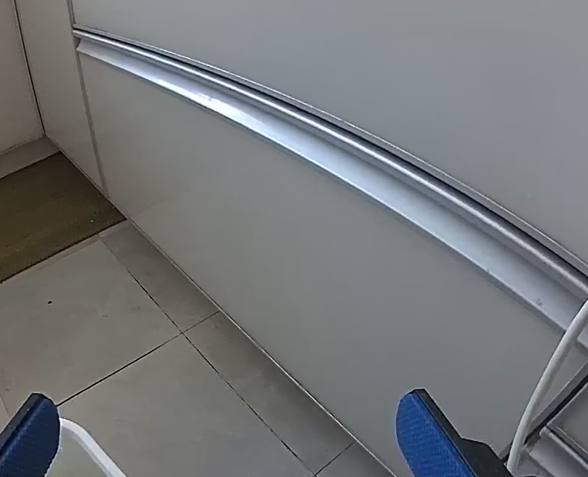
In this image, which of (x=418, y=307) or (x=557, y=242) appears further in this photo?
(x=418, y=307)

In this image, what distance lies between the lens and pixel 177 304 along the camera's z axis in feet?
2.291

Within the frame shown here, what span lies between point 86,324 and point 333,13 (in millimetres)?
600

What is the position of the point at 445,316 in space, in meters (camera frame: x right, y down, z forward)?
(0.104, 0.050, 0.290)

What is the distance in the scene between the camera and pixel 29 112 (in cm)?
91.0

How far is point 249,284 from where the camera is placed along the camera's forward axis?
19.33 inches

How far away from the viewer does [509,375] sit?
0.861 feet

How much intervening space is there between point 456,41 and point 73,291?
705 mm

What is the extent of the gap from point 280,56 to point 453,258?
18.0 centimetres

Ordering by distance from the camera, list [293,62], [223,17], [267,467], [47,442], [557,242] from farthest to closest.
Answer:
[267,467] → [223,17] → [293,62] → [557,242] → [47,442]

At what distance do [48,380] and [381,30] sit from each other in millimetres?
617

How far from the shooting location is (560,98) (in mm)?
178

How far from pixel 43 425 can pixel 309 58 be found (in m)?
0.269

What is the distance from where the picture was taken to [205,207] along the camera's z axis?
0.490 metres

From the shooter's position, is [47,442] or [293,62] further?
[293,62]

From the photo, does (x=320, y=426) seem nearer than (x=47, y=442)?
No

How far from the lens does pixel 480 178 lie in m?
0.232

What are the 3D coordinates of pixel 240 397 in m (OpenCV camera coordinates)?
(-0.069, 0.216, 0.580)

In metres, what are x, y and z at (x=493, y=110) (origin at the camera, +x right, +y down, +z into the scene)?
(0.104, -0.067, 0.209)

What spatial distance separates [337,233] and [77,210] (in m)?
0.718

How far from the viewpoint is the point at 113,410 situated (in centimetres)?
54.3

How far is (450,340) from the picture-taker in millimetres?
294

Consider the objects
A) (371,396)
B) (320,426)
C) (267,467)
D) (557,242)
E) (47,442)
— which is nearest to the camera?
(47,442)
